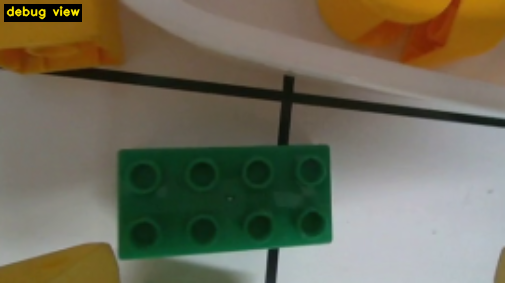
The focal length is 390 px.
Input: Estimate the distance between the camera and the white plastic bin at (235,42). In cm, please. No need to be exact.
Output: Somewhere near 7 centimetres.
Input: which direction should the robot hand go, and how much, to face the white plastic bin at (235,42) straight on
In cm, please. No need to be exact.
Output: I'd say 1 centimetre to the left and 5 centimetres up.
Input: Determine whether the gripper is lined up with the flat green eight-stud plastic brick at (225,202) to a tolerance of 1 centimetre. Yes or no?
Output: no
